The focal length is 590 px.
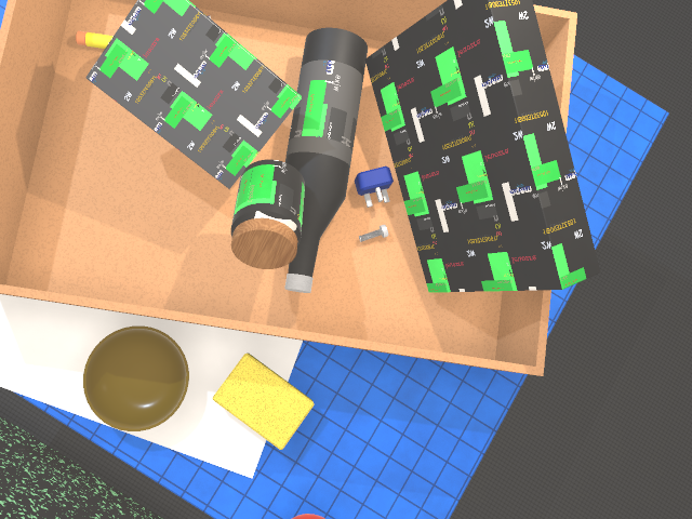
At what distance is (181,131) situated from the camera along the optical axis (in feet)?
1.963

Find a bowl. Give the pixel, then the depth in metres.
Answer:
[135,378], 0.667 metres

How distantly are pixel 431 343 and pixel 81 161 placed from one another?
0.474 metres

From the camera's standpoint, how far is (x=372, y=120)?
0.741m

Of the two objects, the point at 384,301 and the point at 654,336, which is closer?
the point at 384,301

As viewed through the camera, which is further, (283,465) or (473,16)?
(283,465)

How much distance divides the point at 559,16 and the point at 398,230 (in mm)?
297

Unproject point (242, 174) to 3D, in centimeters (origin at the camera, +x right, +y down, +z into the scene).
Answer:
(-10.9, -8.9, 61.4)

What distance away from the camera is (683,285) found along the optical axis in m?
1.465

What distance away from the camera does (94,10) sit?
72.3cm

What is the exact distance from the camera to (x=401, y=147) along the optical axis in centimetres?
66.5

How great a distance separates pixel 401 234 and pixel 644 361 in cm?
99.2

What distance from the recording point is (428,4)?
2.189 feet

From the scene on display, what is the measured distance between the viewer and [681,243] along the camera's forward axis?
147.9cm

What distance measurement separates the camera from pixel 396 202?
0.730 metres

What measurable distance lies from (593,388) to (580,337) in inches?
4.77

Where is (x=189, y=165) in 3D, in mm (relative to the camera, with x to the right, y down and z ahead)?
(-190, -114, 709)

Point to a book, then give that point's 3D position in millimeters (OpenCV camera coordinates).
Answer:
(194, 85), at (-152, -174, 584)

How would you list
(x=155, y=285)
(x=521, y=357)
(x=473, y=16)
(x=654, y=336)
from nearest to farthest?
(x=473, y=16) → (x=521, y=357) → (x=155, y=285) → (x=654, y=336)
